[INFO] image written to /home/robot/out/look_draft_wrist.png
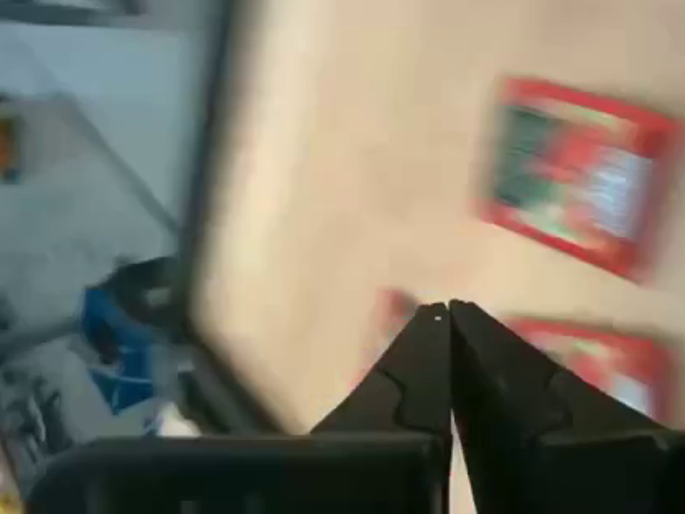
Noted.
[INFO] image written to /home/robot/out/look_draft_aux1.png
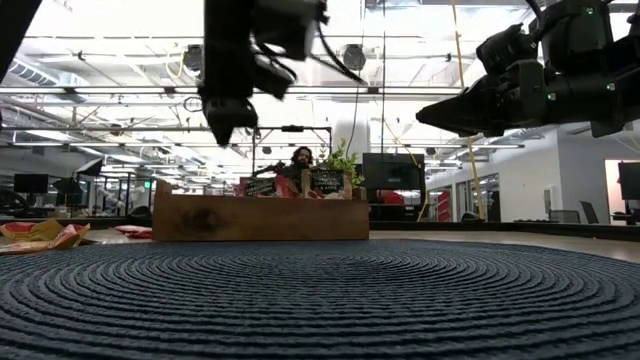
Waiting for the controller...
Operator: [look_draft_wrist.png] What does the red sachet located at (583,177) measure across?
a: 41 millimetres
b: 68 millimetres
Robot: b
